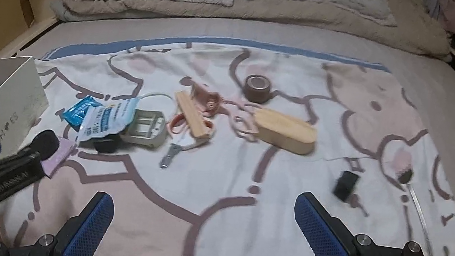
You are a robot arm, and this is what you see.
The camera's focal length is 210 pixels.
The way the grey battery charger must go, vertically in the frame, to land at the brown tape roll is up.
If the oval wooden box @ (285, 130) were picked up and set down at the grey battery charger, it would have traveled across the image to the left.
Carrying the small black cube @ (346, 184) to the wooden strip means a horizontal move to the left in the frame.
